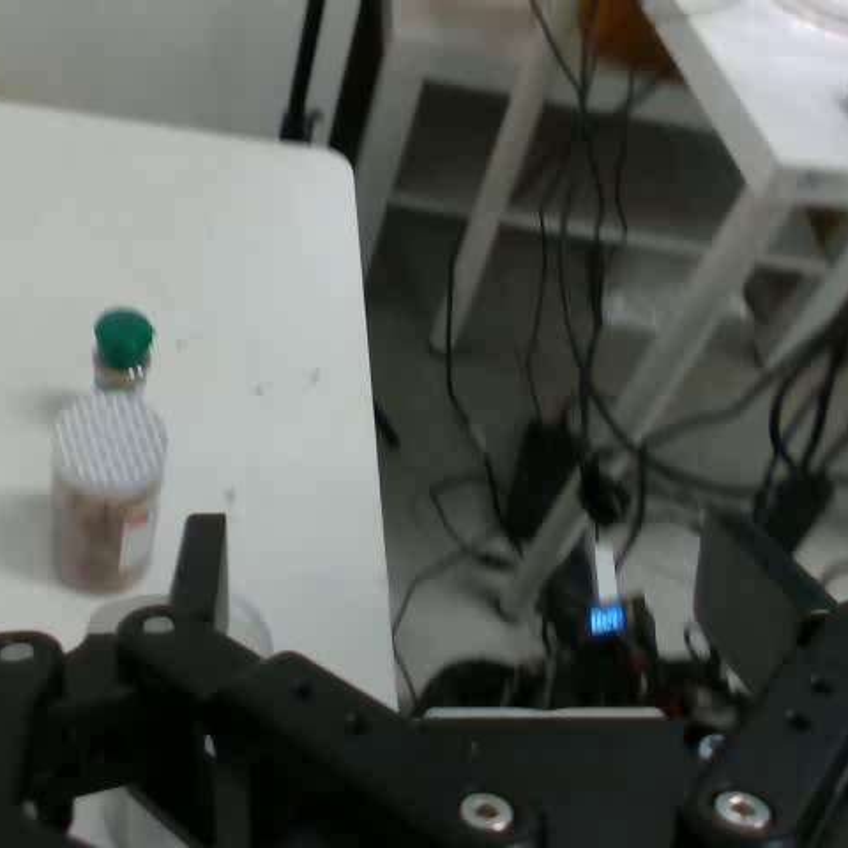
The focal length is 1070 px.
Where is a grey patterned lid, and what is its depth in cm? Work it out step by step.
Location: (108, 437)
Endpoints: (53, 443), (165, 443)
Span in the image = 165 − 53 = 112 px
Real span ≈ 6.1 cm
Distance = focal length × real span ÷ span in the image = 1070 × 6.1 ÷ 112 = 58.3 cm
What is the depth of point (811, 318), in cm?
174.5
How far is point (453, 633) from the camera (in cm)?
134.8
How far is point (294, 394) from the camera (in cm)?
80.6
